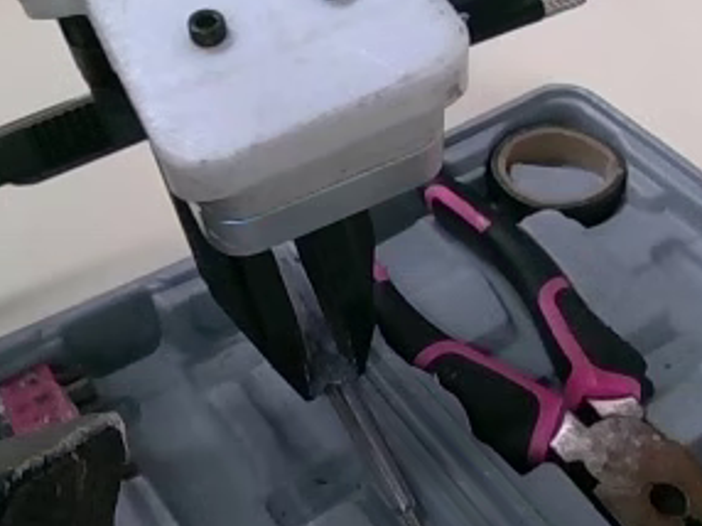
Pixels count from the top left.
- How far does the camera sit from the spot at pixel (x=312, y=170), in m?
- Looks like 0.14 metres.
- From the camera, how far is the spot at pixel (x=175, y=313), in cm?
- It's about 29 centimetres away.
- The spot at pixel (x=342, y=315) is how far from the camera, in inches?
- About 10 inches.
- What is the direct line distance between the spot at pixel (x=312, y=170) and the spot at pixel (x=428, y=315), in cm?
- Approximately 14 centimetres.
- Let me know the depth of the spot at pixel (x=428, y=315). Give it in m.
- It's 0.28 metres away.
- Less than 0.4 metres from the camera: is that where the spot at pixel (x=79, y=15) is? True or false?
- true
